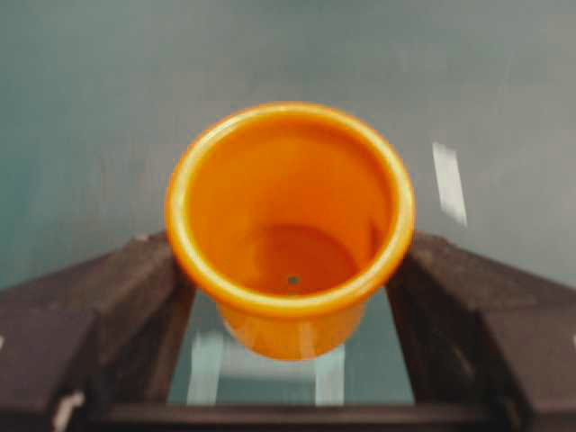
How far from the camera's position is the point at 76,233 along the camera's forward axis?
25.2 centimetres

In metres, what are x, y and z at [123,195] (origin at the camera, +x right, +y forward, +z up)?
(-0.071, 0.263, 0.008)

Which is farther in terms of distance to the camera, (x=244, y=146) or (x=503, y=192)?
(x=503, y=192)

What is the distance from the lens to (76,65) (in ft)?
1.030

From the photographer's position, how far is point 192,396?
0.209 metres

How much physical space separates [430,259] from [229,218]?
60mm

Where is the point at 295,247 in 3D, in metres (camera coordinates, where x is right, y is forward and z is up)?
(0.005, 0.163, -0.010)

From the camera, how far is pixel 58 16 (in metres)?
0.338

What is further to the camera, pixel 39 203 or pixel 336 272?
pixel 39 203

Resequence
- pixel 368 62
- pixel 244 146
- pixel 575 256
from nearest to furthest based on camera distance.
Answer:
pixel 244 146 → pixel 575 256 → pixel 368 62

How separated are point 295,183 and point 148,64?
192 mm

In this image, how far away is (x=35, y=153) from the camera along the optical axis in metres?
0.279

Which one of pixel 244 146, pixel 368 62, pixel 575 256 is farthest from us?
pixel 368 62

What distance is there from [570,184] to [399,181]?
175mm

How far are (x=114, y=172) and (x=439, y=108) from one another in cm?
16.5

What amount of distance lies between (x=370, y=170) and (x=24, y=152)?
0.206m

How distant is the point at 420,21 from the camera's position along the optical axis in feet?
1.086

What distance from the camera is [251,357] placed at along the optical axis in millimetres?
217

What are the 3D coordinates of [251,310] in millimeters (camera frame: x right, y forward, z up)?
(-5, 109, -19)

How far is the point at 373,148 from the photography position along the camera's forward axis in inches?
5.14

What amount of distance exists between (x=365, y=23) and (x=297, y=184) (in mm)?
212

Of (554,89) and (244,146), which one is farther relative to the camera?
(554,89)

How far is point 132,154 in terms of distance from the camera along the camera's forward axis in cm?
27.8
